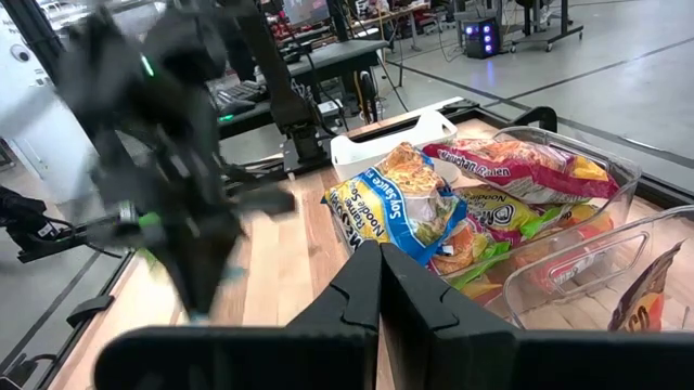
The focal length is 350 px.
point (145, 172) observed depth ... 25 cm.
point (399, 242) observed depth ... 28 cm.
point (335, 242) observed depth ... 50 cm.
point (517, 353) observed depth ... 4 cm.
point (245, 209) observed depth ... 28 cm.
point (370, 135) observed depth ... 81 cm.
